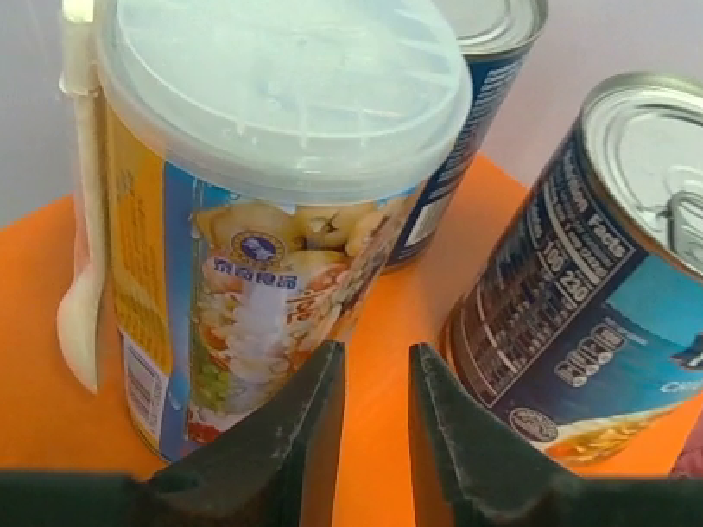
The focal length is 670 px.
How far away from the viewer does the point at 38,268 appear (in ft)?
0.79

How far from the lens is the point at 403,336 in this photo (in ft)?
0.85

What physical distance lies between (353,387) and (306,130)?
0.501 feet

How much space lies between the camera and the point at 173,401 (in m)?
0.18

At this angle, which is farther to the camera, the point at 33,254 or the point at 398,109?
the point at 33,254

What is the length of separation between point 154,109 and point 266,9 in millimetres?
30

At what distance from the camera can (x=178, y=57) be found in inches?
4.22

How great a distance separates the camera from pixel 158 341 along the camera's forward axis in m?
0.16

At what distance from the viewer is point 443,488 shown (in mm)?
73

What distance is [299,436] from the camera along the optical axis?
92mm

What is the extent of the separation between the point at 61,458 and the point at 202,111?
14.7cm

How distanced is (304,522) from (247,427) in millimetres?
15

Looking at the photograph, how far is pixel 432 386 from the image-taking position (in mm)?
111

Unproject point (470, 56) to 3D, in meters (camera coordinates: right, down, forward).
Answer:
(0.033, -0.058, 0.187)

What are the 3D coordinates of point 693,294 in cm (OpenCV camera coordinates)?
(8.3, 0.8, 15.9)

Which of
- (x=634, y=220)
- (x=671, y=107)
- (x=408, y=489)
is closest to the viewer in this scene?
(x=634, y=220)

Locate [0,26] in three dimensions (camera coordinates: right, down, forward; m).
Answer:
(-0.204, -0.138, 0.401)

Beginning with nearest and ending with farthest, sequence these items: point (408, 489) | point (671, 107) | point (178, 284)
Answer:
point (178, 284) → point (671, 107) → point (408, 489)

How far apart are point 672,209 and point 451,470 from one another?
12.2 centimetres

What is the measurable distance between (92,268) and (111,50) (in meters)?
0.07

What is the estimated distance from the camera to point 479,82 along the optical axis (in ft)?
0.64

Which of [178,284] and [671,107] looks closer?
[178,284]

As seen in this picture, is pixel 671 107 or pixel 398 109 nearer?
pixel 398 109
